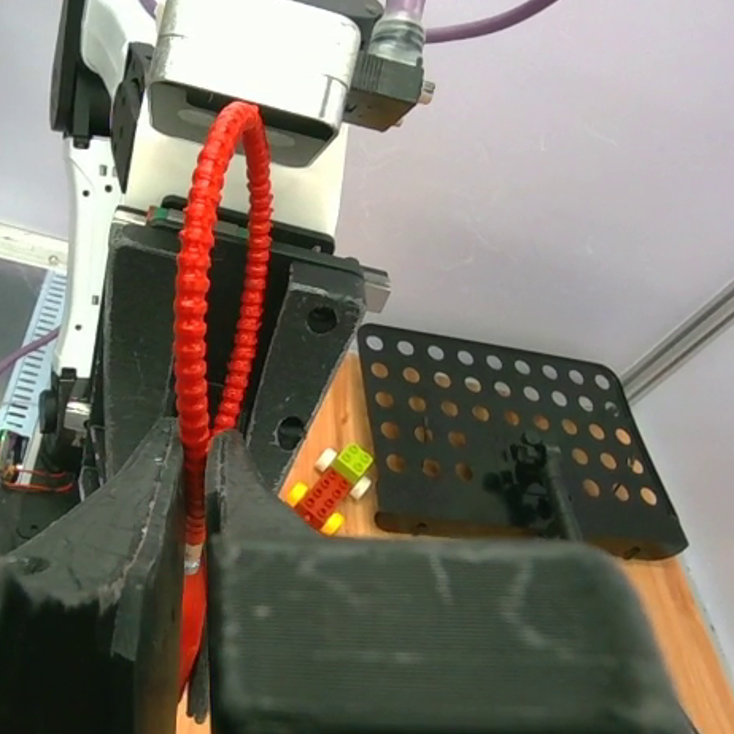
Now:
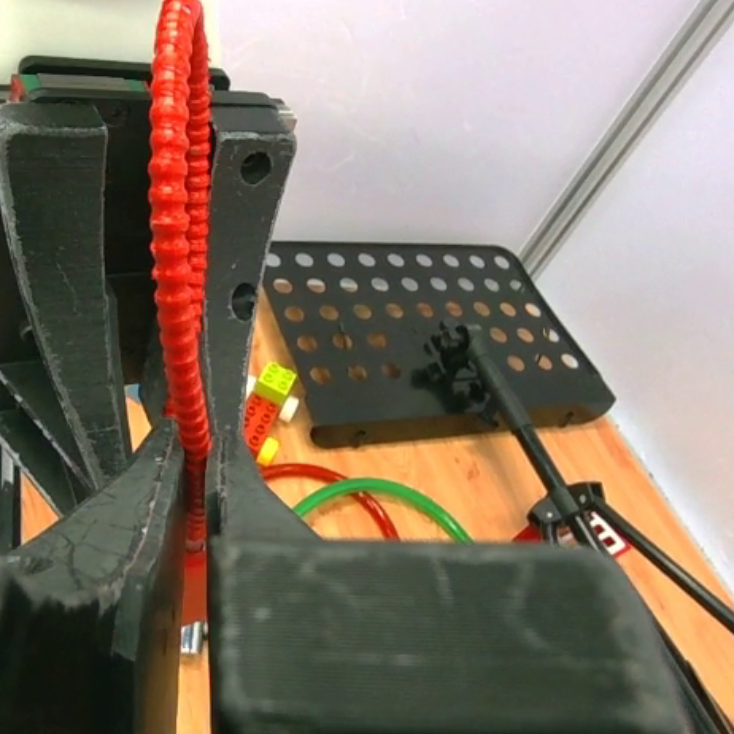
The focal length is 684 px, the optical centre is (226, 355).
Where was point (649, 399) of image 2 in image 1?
[726, 553]
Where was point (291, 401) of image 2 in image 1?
[363, 482]
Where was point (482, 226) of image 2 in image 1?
[589, 343]
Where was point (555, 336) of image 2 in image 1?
[639, 467]
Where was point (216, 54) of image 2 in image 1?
[359, 156]
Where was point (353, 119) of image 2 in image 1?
[477, 229]
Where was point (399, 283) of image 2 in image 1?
[492, 386]
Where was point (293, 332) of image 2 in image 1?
[379, 417]
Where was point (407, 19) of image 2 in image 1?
[545, 151]
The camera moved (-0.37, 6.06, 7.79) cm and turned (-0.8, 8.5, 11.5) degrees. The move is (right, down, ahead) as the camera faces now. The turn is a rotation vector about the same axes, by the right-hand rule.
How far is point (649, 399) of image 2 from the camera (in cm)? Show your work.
Same point in image 1: (726, 553)
Lens distortion: too large to triangulate
Depth ≈ 82.3 cm
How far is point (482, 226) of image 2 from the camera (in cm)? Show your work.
Same point in image 1: (589, 343)
Lens distortion: small
Without the rotation = (589, 343) rotated by (0.8, -8.5, -11.5) degrees = (459, 277)
Parallax in y = 277 − 226 = 51 px
Pixels from centre = 277 − 355 = -78 px
Depth = (focal length × move down − pixels from centre × move ahead) ÷ parallax = (684 × 6.06 − (-78) × 7.79) ÷ 51 = (4145.04 − (-607.62)) ÷ 51 = 4752.66 ÷ 51 = 93.2 cm
